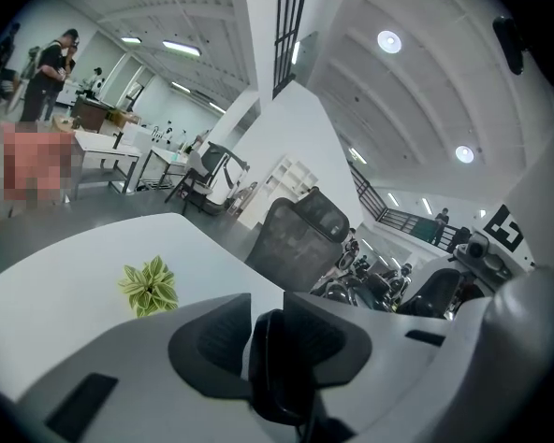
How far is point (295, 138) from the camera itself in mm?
3236

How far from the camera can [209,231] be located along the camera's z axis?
6.389 ft

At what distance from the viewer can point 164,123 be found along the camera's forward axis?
411.0 centimetres

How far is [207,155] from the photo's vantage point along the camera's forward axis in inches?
78.99

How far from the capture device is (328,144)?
3.31 meters

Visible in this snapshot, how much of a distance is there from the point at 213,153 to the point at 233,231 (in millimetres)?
1376

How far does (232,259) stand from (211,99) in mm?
6506

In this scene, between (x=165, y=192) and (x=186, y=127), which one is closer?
(x=165, y=192)

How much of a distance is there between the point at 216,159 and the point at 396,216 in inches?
244.62

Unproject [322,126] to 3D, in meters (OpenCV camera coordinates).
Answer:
(1.202, -2.456, 3.201)

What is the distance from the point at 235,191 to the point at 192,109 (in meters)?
4.74

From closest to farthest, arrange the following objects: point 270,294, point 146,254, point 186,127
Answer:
point 146,254
point 270,294
point 186,127

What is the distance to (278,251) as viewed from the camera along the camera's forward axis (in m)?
0.74

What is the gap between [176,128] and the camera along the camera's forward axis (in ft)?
14.33

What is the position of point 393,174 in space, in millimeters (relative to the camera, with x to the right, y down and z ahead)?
(5426, -2174, 5414)

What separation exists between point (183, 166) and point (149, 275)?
2.57 metres

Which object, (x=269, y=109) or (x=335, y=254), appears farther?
(x=269, y=109)

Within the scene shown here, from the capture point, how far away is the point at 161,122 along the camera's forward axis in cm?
404.3

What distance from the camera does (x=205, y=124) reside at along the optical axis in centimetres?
461.3

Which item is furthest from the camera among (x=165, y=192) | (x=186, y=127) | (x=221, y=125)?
(x=186, y=127)

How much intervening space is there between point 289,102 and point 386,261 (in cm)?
654.7

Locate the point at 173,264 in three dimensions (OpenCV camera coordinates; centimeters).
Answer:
(-23.2, 9.7, 26.6)

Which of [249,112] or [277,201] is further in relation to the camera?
[249,112]
